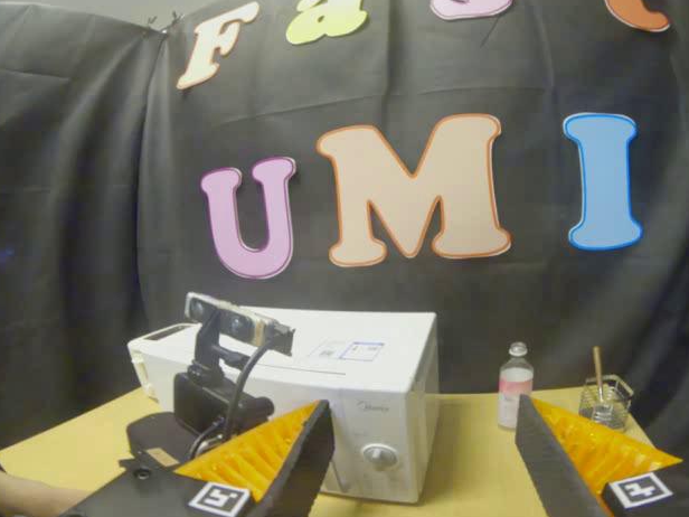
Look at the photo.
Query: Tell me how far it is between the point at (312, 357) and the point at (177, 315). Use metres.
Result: about 0.698m
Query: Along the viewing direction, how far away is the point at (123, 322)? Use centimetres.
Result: about 93.4cm
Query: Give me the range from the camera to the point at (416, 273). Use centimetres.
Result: about 70.7cm
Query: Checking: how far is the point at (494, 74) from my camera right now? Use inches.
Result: about 22.9in
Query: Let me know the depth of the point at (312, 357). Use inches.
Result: about 18.2in
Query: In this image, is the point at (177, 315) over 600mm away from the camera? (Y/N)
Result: Y
